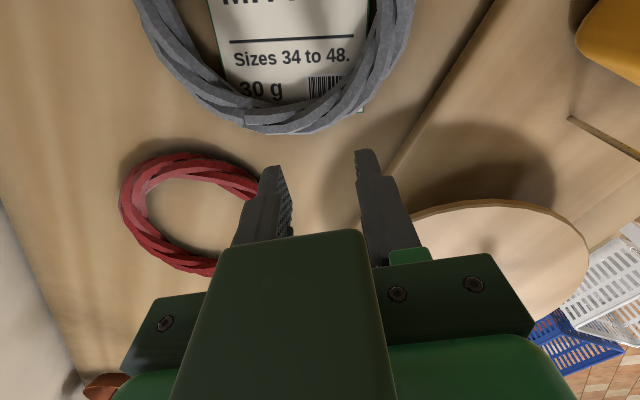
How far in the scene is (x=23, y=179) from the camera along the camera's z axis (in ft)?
0.874

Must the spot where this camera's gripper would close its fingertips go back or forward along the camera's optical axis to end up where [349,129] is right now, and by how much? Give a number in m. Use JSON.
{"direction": "forward", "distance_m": 0.063}

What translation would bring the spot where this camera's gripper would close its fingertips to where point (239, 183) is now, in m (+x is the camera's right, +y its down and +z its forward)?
(-0.069, -0.001, 0.074)

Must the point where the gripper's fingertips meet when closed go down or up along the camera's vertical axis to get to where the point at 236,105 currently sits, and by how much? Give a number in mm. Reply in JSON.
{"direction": "up", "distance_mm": 52}

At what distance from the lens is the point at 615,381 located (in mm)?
2616

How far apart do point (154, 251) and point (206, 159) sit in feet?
0.446

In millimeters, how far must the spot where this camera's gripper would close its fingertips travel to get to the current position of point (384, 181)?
48

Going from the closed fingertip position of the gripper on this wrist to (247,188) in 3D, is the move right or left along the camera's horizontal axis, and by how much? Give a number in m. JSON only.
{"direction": "left", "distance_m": 0.063}

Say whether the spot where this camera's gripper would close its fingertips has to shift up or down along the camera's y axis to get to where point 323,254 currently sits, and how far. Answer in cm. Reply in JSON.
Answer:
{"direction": "down", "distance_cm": 2.3}

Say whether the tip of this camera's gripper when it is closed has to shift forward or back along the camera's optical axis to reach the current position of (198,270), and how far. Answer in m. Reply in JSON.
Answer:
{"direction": "forward", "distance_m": 0.151}

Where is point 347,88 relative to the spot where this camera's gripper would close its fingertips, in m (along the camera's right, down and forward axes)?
(0.017, -0.059, 0.018)

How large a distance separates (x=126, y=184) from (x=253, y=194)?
111 mm

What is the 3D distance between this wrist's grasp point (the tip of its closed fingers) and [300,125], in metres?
0.053

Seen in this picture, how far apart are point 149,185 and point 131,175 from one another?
0.016 meters

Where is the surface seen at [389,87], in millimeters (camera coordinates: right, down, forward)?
(51, -82, 199)

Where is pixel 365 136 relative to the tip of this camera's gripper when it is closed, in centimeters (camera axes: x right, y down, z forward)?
(3.7, -3.9, 6.6)

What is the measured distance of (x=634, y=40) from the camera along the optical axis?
0.404 feet

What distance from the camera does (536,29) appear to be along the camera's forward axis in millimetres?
161

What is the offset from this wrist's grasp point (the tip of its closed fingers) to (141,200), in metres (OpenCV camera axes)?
(-0.166, 0.013, 0.096)

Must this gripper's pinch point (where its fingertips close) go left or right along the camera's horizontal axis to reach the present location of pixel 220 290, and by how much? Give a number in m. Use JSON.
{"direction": "left", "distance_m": 0.019}
